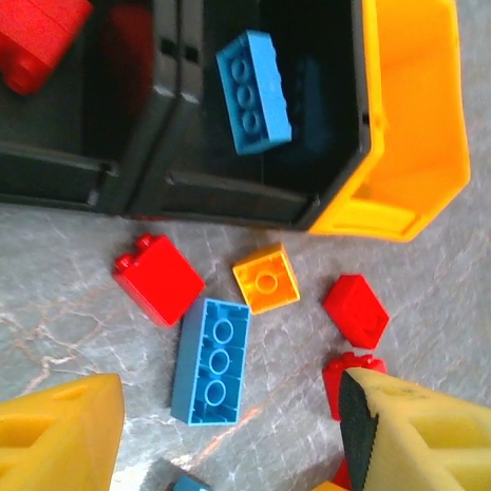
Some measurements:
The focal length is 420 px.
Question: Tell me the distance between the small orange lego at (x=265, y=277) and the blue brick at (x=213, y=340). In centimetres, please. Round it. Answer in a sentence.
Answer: The segment joining the small orange lego at (x=265, y=277) and the blue brick at (x=213, y=340) has a length of 5 cm.

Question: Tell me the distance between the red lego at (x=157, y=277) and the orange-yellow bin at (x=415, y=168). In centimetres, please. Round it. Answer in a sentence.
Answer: The segment joining the red lego at (x=157, y=277) and the orange-yellow bin at (x=415, y=168) has a length of 23 cm.

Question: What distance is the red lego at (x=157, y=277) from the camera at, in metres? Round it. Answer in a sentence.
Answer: Measured from the camera, the red lego at (x=157, y=277) is 0.21 m away.

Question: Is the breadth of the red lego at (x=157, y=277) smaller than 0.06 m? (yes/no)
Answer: Yes

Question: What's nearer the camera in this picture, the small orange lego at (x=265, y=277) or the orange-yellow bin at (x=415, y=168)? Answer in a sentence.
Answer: Of the two, the small orange lego at (x=265, y=277) and the orange-yellow bin at (x=415, y=168), the one nearest the camera is the small orange lego.

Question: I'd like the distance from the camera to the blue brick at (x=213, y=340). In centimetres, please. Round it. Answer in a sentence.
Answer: Relative to the camera, the blue brick at (x=213, y=340) sits at a depth of 22 cm.

